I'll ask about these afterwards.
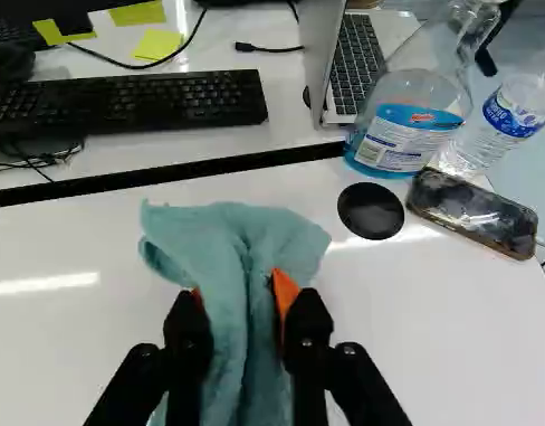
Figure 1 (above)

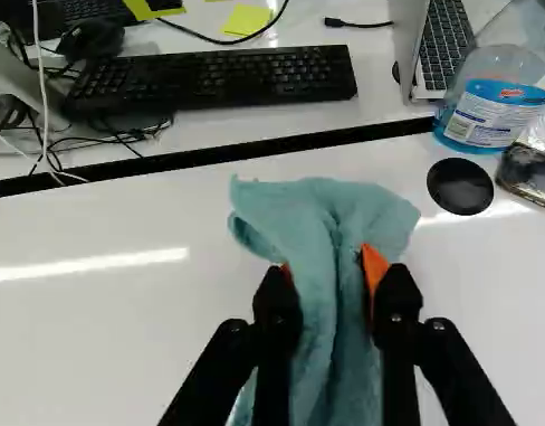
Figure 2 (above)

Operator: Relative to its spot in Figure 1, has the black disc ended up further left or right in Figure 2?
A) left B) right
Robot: B)
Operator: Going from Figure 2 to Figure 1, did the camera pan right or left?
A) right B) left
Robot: A)
